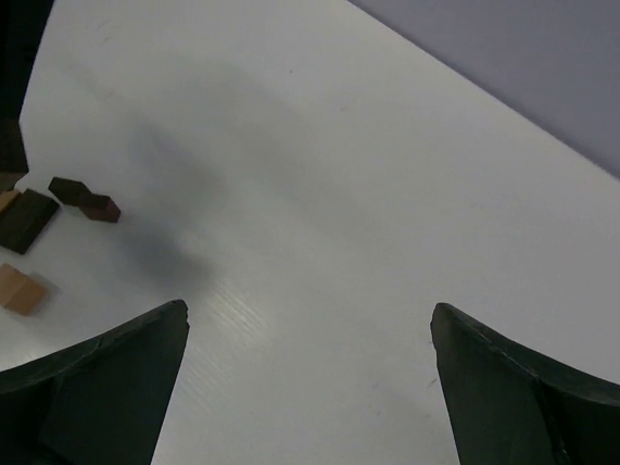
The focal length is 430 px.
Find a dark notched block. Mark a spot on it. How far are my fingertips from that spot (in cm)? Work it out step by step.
Where the fingertips would meet: pixel (308, 311), depth ≈ 14.9 cm
Dark notched block: pixel (34, 209), depth ≈ 40.2 cm
Ahead = object depth - fingertip depth = 40.2 - 14.9 = 25.3 cm
Right of the fingertips ≈ -26.9 cm
Down from the fingertips ≈ -6.5 cm
Distance = sqrt(ahead^2 + right^2 + down^2) = sqrt(25.3^2 + (-26.9)^2 + (-6.5)^2) = 37.5 cm
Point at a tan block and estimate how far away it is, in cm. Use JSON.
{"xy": [9, 287], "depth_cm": 35.6}
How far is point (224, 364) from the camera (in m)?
0.37
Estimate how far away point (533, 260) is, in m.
0.43
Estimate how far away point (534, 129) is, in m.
0.50
